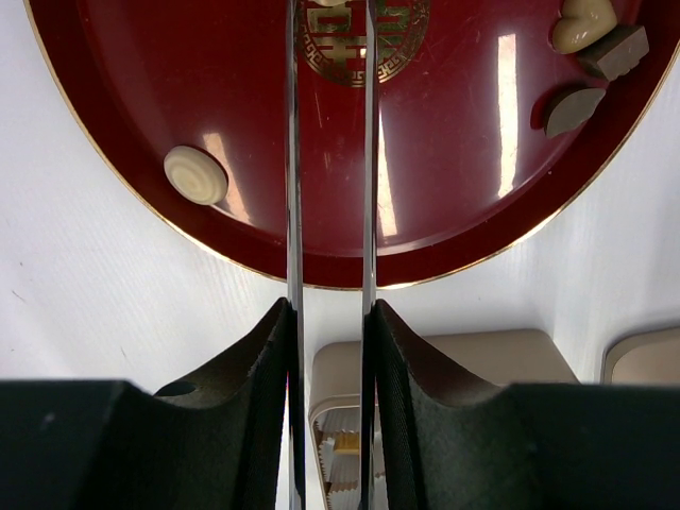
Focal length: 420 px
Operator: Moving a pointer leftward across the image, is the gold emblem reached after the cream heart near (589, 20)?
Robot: yes
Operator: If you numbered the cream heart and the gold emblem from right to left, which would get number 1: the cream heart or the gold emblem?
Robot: the cream heart
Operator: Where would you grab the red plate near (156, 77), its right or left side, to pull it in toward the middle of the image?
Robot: right
